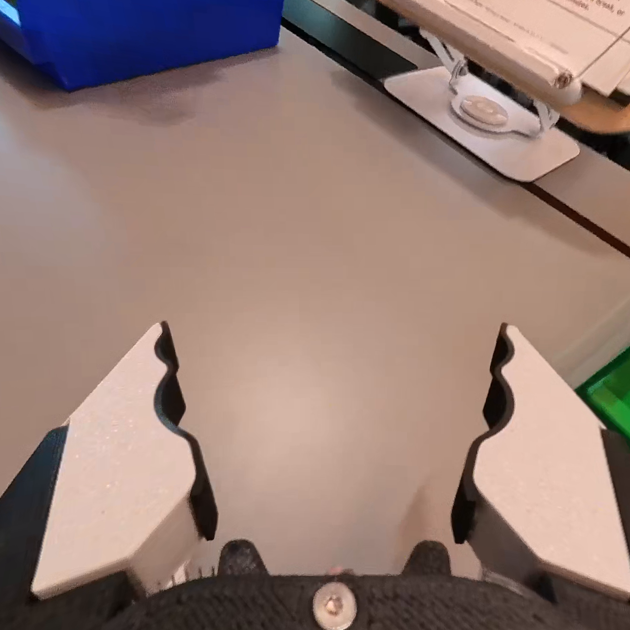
Q: Compare the depth of the spot at <423, 140> and the spot at <517, 27>. Which is farther?
A: The spot at <423, 140>
Q: distance from camera to the spot at <327, 27>?
A: Around 568 millimetres
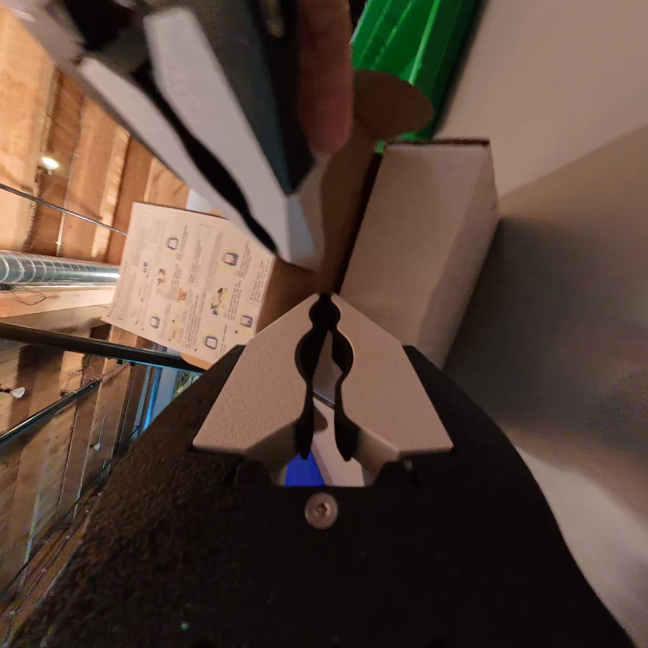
Q: Compare the depth of the spot at <637, 545> and the spot at <397, 606>. Which is farther?
A: The spot at <637, 545>
Q: distance from camera to the spot at <573, 207>?
A: Around 156 millimetres
